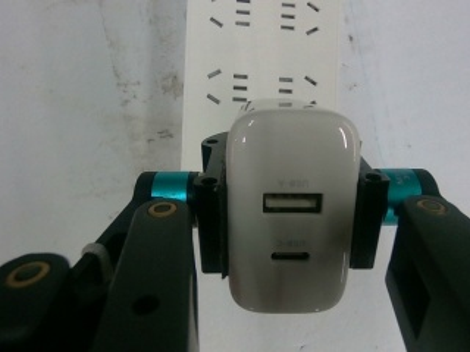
Operator: Can I get the width of the white USB charger?
Robot: 3.5 centimeters
Operator: What's the overall length of the white USB charger?
Robot: 6.0 centimeters
Operator: Work out how far the white USB charger is from the camera's viewpoint.
Robot: 8.8 centimeters
